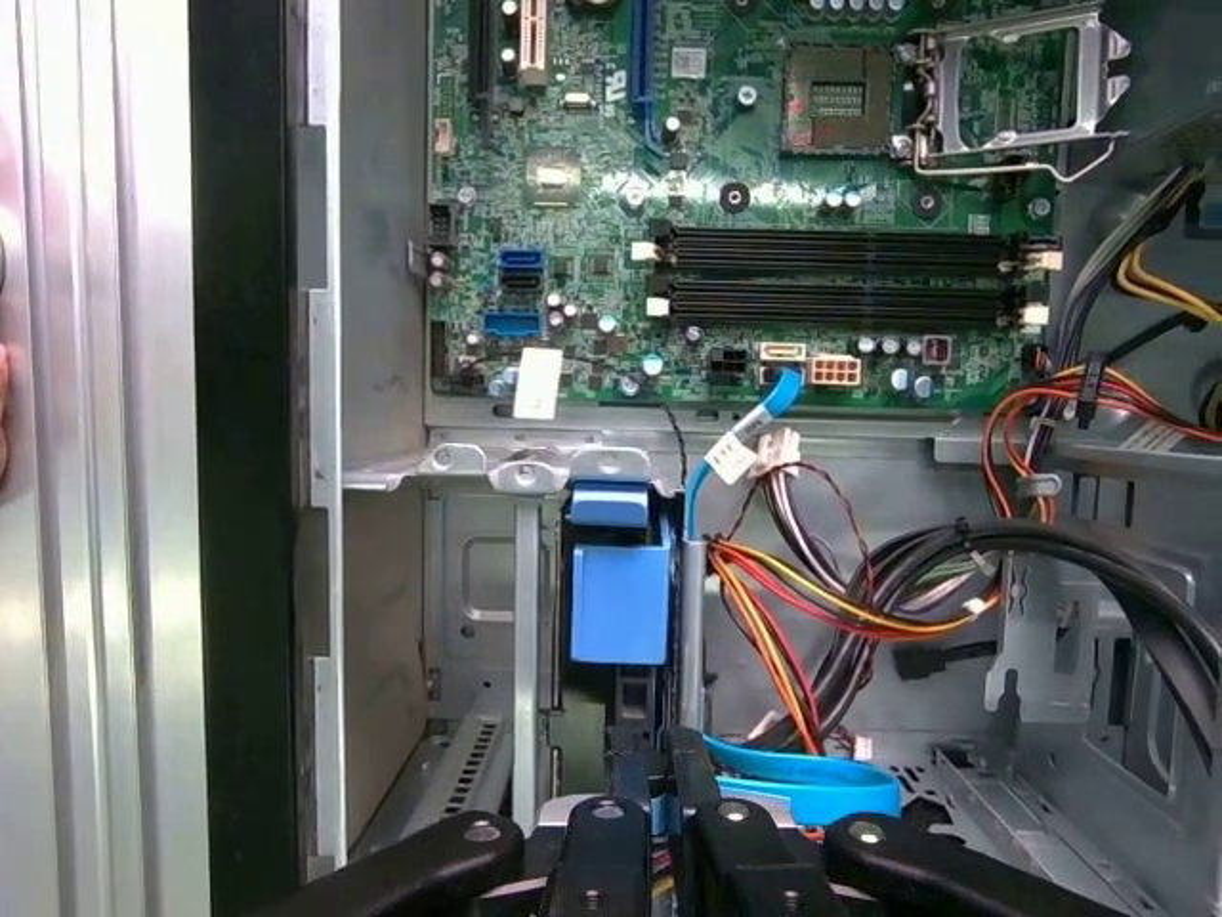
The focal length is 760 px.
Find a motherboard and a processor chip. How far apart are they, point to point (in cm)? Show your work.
Motherboard: pixel (680, 201), depth ~ 29.3 cm
Processor chip: pixel (837, 86), depth ~ 28.9 cm
Gap across the image ~ 7.4 cm
Depth gap = 29.3 - 28.9 = 0.4 cm
Total distance = sqrt(gap across the image**2 + depth gap**2) = sqrt(7.4**2 + 0.4**2) = 7.4 cm
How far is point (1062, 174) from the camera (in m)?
0.278
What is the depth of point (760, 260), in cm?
29.1
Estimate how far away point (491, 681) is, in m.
0.326
